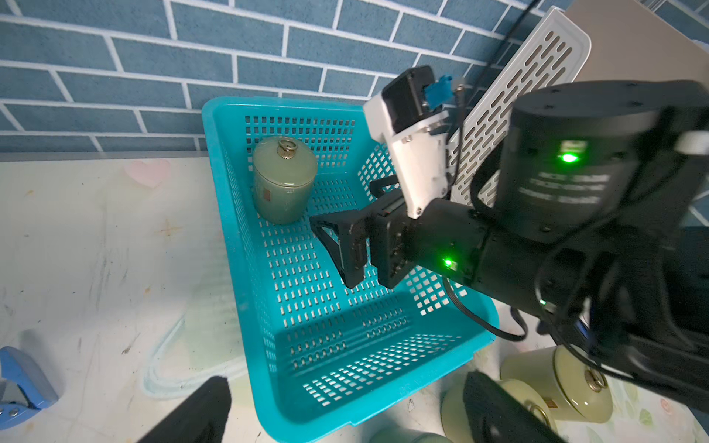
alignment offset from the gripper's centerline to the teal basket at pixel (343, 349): left by 0.2 in and down by 6.8 in
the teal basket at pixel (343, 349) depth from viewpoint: 12.4 in
